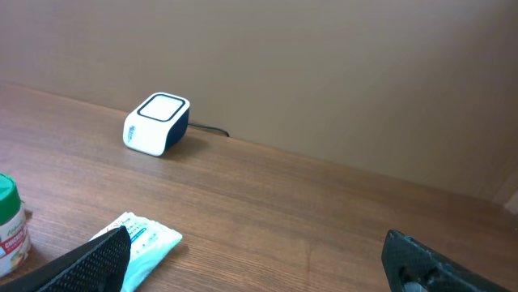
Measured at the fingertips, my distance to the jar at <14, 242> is 27.1 centimeters.
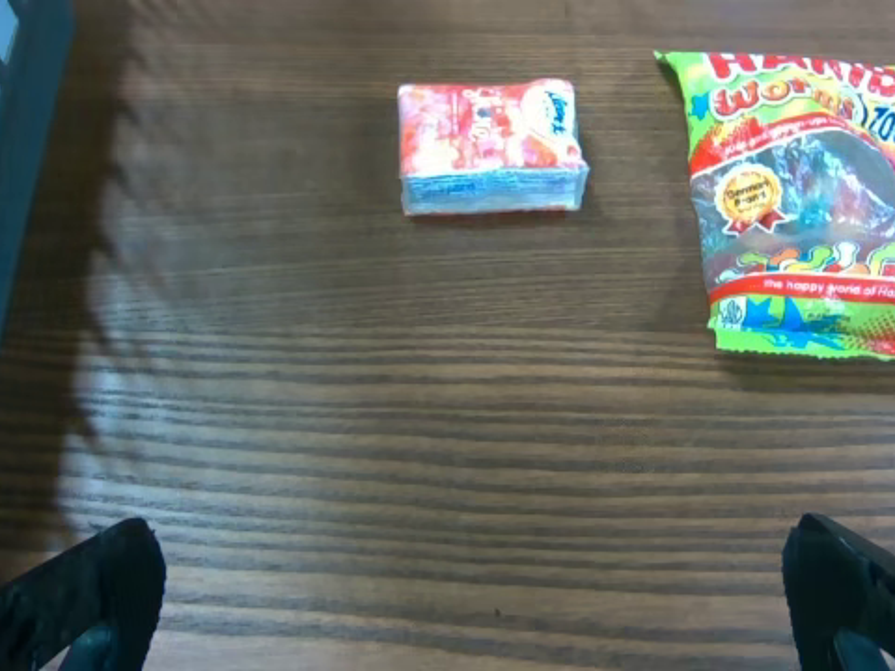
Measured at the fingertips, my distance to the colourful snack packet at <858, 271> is 18.5 centimeters.
